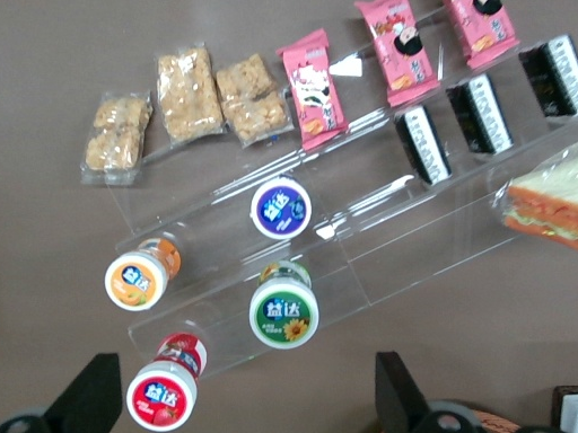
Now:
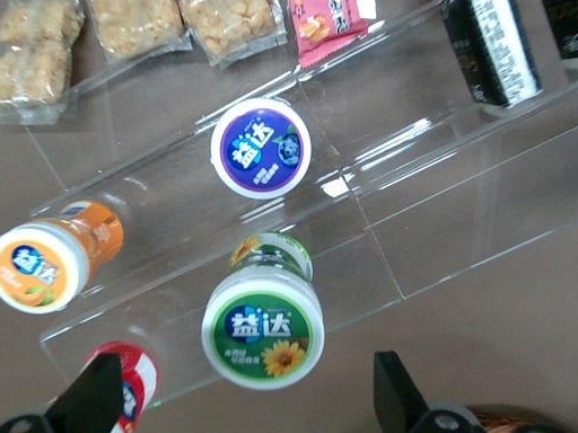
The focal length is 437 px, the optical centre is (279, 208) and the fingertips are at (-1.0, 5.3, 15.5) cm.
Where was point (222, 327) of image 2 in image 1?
[261, 311]
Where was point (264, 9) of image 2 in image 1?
[280, 113]
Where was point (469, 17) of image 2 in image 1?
[406, 131]
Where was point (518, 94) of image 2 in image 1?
[437, 177]
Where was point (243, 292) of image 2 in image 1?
[273, 291]
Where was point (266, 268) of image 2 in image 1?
[285, 278]
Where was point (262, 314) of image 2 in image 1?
[284, 303]
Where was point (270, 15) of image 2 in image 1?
[284, 117]
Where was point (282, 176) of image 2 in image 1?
[294, 225]
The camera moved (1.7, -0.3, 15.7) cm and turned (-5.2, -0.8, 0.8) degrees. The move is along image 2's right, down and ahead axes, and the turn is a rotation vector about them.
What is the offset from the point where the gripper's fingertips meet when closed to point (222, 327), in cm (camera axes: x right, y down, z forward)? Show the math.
Match in image 1: (261, 311)
Lens distortion: small
With the camera's turn undone = (261, 311) rotated by (5.2, 0.8, -0.8) degrees = (269, 270)
Shift in y = 270 - 327 = -57 px
Pixels from centre = 270 - 208 = 62 px
Depth = (focal length * move down - pixels from centre * move ahead) / shift = (437 * (-0.3) - 62 * 15.7) / (-57) = (-131.1 - 973.4) / (-57) = -1104.5 / (-57) = 19.4 cm
Right of the camera = (x - centre x) * depth / focal length = (222 - 279) * 19.4 / 437 = -2.5 cm
Down from the camera = (y - centre y) * depth / focal length = (327 - 208) * 19.4 / 437 = 5.3 cm
From the fingertips = (right, down, depth) - fingertips = (-2.5, 5.3, 19.4) - (-1.0, 5.3, 15.5) = (-1.5, 0.0, 3.9) cm
Between the fingers? no
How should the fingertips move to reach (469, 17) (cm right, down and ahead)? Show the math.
Match in image 1: (406, 131)
Lens distortion: small
With the camera's turn undone = (406, 131) rotated by (5.2, 0.8, -0.8) degrees = (414, 87)
Shift in y = 87 - 17 = 70 px
Pixels from centre = 87 - 208 = -121 px
Depth = (focal length * move down - pixels from centre * move ahead) / shift = (437 * (-0.3) - (-121) * 15.7) / 70 = (-131.1 - (-1899.7)) / 70 = 1768.6 / 70 = 25.3 cm
Right of the camera: about 11.1 cm
Down from the camera: about -11.2 cm
From the fingertips = (right, down, depth) - fingertips = (11.1, -11.2, 25.3) - (-1.0, 5.3, 15.5) = (12.1, -16.5, 9.8) cm
Between the fingers? no
